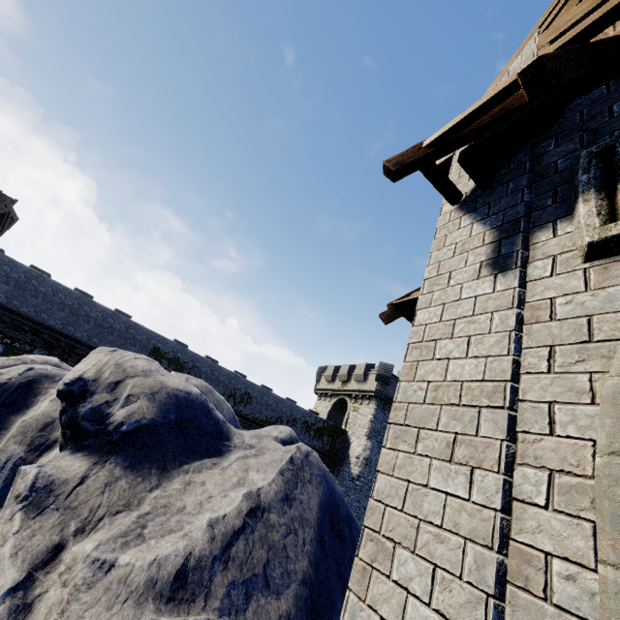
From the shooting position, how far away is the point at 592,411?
161 centimetres

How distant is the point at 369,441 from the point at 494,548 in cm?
2746

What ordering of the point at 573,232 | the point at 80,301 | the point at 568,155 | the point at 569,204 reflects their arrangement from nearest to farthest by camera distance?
the point at 573,232 → the point at 569,204 → the point at 568,155 → the point at 80,301

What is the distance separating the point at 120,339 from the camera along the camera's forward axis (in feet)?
67.4

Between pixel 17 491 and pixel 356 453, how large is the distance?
27.1 m

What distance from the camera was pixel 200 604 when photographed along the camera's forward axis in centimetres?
191

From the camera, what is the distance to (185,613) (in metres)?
1.82

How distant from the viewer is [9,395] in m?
3.65

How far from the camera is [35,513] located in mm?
2113

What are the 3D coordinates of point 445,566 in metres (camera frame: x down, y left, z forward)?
(1.42, -0.75, 1.71)

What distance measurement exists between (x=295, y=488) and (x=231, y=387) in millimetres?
21592

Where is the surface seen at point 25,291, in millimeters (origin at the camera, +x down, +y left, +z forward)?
(-1121, 16868, 18391)

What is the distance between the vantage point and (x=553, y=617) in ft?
4.40

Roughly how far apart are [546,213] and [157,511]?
384cm

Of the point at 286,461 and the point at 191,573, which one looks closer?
the point at 191,573

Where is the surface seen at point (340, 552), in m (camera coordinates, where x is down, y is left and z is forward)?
(2.87, -0.36, 3.67)

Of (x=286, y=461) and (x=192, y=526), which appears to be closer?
(x=192, y=526)

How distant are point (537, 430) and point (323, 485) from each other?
2.99m

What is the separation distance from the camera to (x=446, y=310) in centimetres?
273

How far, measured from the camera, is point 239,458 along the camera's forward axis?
355 centimetres

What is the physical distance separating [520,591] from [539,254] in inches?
82.6

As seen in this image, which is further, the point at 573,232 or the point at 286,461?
the point at 286,461

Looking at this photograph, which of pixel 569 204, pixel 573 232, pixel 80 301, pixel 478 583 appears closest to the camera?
pixel 478 583
